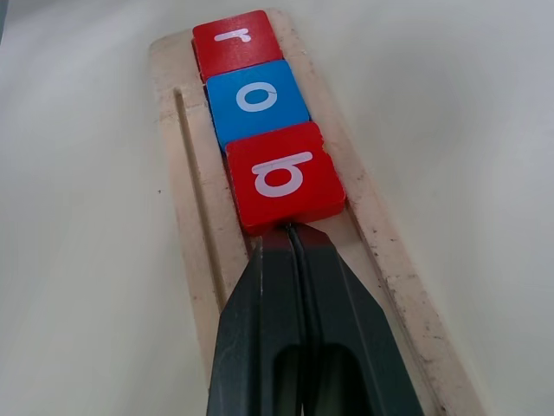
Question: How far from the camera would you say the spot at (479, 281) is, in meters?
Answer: 0.094

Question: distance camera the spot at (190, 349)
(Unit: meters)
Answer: 0.097

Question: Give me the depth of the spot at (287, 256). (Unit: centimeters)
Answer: 7.5

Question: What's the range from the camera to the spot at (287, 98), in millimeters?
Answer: 115

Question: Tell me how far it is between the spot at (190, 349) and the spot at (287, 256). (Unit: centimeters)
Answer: 4.5

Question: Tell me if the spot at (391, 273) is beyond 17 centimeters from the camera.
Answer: nope

